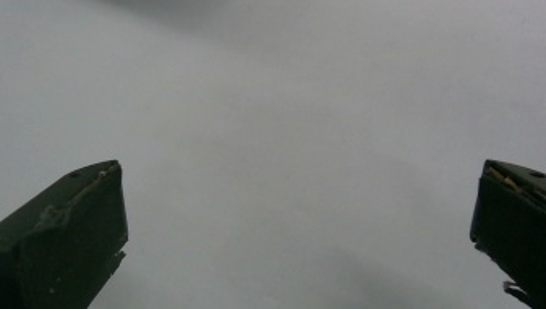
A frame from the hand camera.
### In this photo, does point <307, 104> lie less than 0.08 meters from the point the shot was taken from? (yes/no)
no

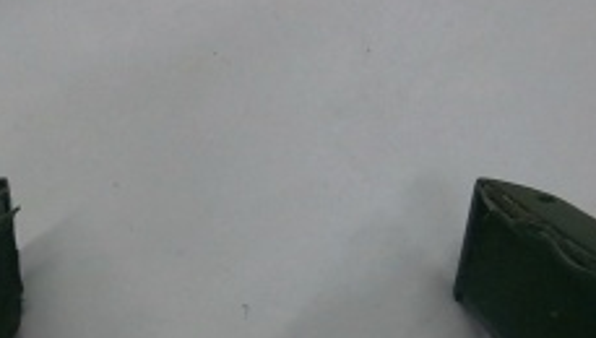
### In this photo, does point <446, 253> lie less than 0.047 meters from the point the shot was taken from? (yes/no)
no

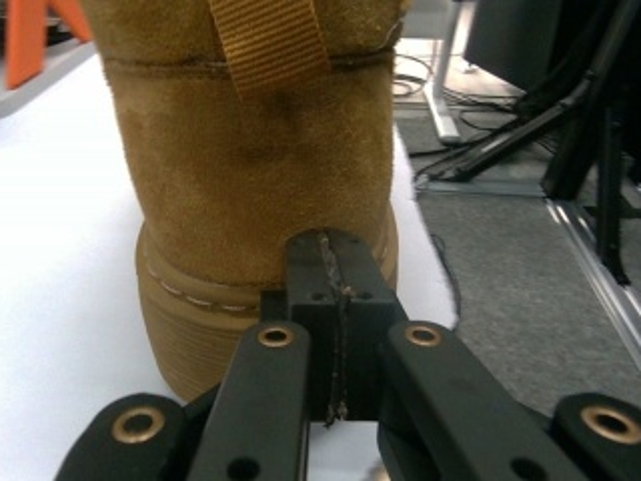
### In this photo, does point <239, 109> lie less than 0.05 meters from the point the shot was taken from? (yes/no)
no

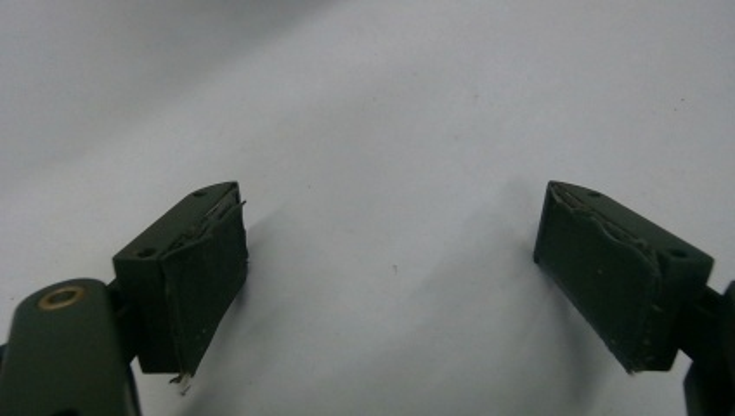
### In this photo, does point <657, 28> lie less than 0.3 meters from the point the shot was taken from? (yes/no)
yes

